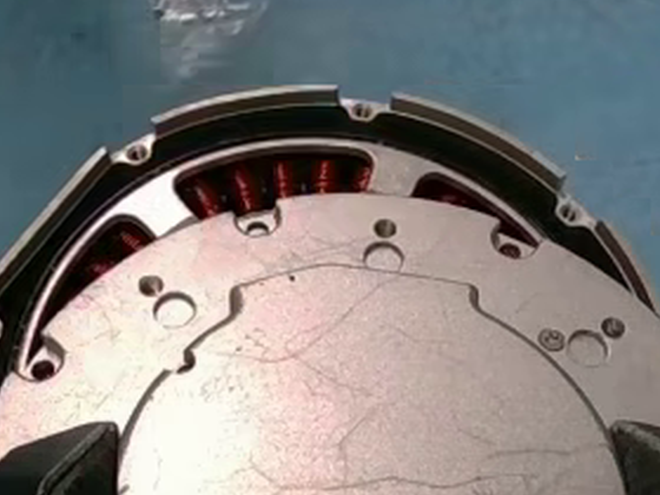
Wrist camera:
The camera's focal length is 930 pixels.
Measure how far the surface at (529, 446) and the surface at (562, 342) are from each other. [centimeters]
1.8 centimeters
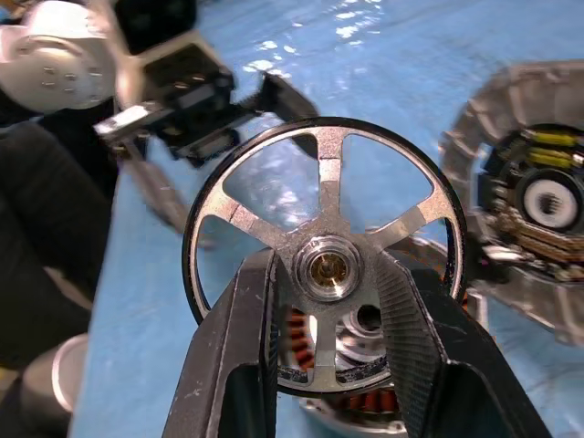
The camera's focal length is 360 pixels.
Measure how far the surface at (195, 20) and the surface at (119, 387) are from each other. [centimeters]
20.6 centimeters
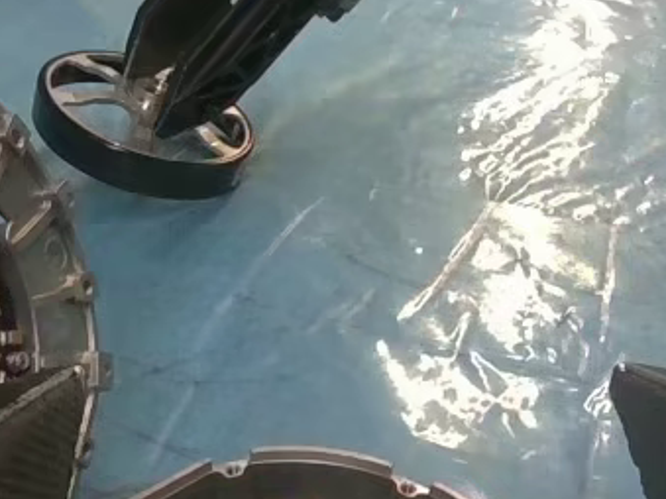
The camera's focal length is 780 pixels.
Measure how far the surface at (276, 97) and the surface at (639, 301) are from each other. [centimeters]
18.5 centimeters
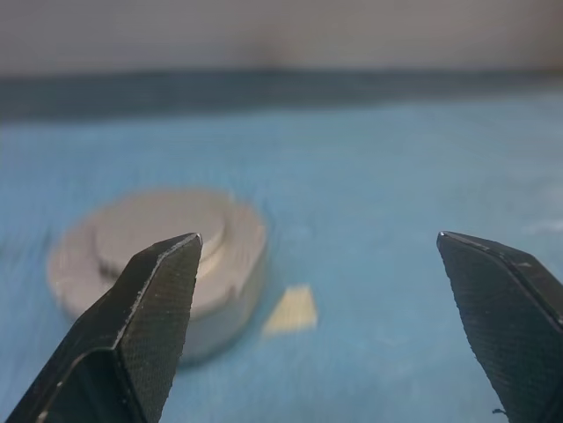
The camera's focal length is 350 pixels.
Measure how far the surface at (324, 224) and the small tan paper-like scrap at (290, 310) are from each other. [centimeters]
8.4 centimeters
